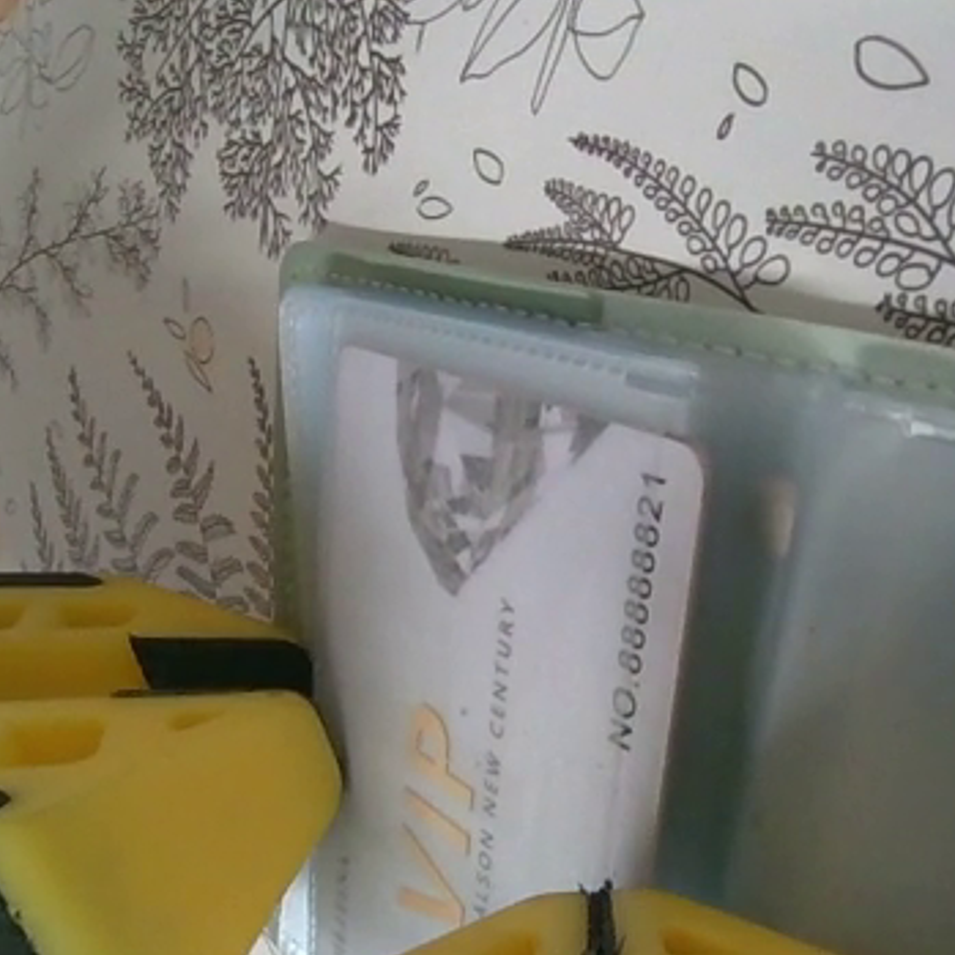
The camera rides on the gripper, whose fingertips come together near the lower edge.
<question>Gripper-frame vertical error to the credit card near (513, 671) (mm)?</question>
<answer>Up: 14 millimeters.</answer>
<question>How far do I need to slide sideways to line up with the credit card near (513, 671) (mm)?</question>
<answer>Left: 8 millimeters.</answer>
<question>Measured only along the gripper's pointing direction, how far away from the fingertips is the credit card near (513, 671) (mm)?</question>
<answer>21 millimeters.</answer>
